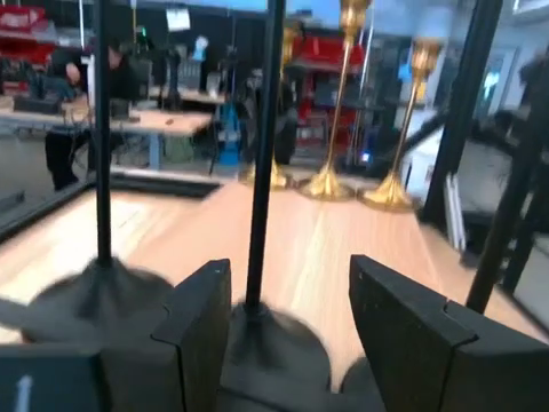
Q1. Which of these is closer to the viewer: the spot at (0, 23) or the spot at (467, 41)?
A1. the spot at (467, 41)

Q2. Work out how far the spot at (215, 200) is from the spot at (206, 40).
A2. 498.8 centimeters

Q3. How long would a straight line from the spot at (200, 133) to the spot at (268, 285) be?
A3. 216.0 centimeters

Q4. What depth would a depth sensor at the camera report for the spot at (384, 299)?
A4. 8.2 centimeters

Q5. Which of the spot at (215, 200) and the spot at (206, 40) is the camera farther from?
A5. the spot at (206, 40)

